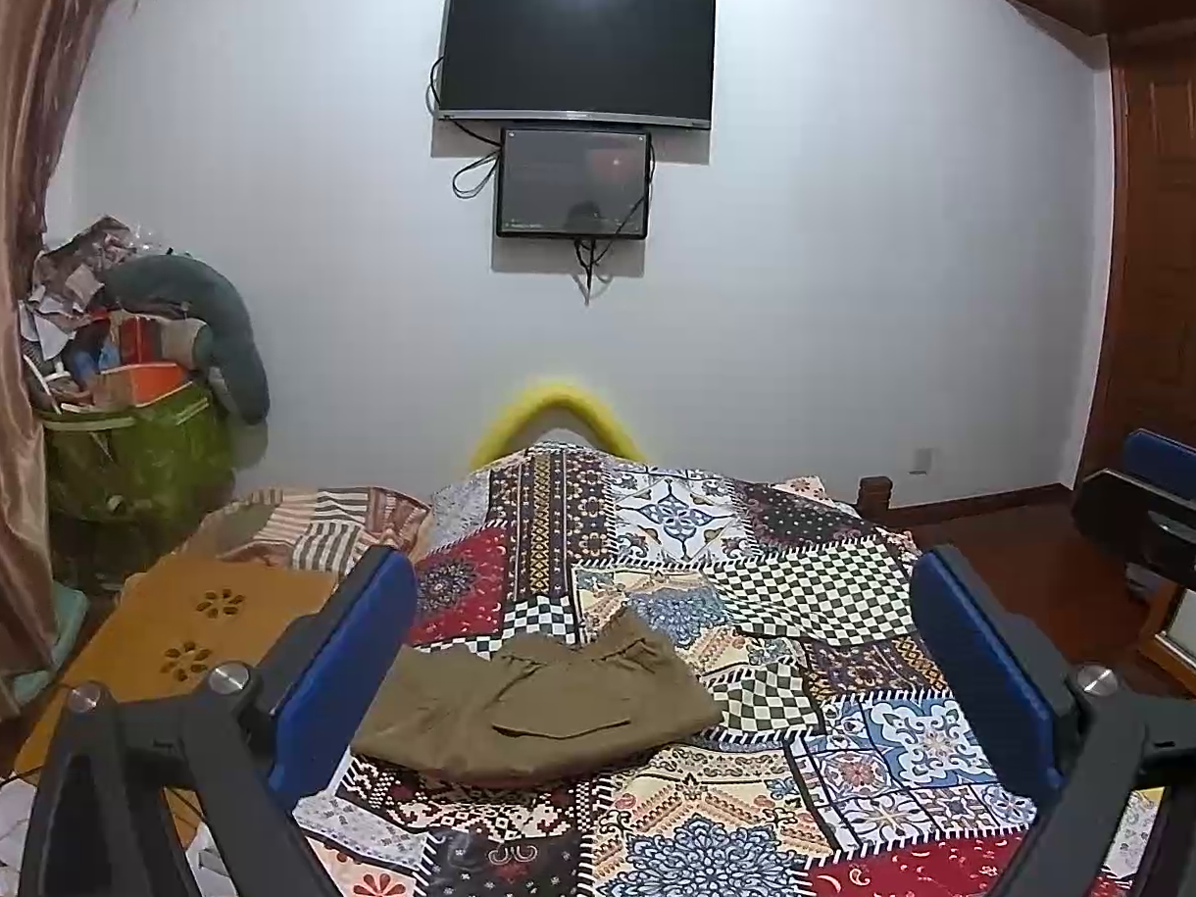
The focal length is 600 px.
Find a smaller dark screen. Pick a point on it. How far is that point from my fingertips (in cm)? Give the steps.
Where the fingertips would meet: at (664, 537), depth ≈ 13.1 cm
Smaller dark screen: at (573, 183), depth ≈ 147.7 cm
Forward = object depth - fingertip depth = 147.7 - 13.1 = 134.6 cm
Right of the fingertips ≈ -23.3 cm
Down from the fingertips ≈ -53.7 cm
Distance = √(forward² + right² + down²) = √(134.6² + (-23.3)² + (-53.7)²) = 146.8 cm
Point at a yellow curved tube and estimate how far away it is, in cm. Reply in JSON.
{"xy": [559, 398], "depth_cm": 164.9}
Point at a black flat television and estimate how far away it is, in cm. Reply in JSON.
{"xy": [576, 49], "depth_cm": 139.0}
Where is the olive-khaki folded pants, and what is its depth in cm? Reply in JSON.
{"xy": [532, 705], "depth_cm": 46.1}
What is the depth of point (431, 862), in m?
0.316
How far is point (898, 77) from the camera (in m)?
1.655
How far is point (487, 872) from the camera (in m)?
0.324
